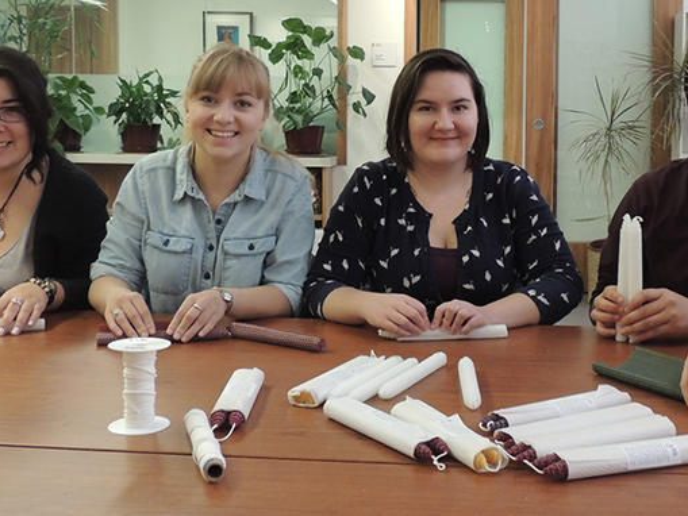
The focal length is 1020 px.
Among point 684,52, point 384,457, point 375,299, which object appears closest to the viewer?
point 384,457

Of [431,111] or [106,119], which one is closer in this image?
[431,111]

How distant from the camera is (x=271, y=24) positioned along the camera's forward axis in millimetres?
6207

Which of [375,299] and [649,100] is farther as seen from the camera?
[649,100]

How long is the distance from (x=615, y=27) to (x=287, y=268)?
384 cm

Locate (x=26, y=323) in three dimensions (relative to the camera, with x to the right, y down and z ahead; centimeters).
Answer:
(-63, 13, 212)

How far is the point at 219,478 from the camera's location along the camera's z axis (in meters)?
1.22

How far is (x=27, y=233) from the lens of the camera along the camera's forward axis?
8.29 feet

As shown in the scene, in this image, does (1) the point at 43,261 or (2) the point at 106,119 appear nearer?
(1) the point at 43,261

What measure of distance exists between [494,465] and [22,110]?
168cm

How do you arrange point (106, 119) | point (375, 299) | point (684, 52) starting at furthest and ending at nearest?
point (106, 119)
point (684, 52)
point (375, 299)

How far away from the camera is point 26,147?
99.4 inches

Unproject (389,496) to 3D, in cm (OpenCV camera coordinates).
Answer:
(5, 27, 116)

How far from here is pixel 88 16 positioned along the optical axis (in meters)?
6.51

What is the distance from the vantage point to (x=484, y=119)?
246 cm

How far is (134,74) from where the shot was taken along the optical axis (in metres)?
6.45

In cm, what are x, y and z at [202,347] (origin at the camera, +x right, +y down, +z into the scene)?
(-26, 17, 194)

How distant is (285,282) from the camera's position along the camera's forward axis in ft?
7.80

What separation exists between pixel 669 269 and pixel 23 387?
1418 millimetres

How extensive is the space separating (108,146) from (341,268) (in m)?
4.32

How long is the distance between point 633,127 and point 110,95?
3.17 metres

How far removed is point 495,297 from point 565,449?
1152 millimetres

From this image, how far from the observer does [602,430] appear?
4.26 ft
